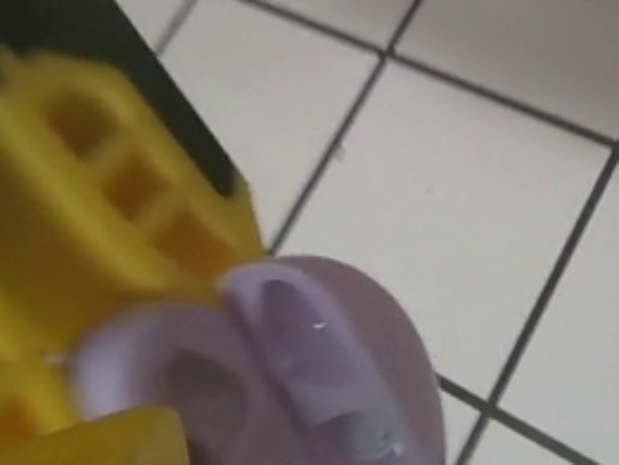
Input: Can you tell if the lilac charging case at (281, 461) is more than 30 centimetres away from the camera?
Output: no
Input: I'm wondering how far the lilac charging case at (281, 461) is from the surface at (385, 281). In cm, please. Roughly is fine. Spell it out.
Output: twenty-one centimetres
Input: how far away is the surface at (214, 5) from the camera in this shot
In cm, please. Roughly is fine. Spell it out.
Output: forty-one centimetres
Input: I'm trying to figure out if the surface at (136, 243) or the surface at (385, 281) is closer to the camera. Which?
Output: the surface at (136, 243)
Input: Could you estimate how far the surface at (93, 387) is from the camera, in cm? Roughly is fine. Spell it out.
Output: twelve centimetres
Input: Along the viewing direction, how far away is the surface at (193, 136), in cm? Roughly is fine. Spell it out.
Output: fourteen centimetres
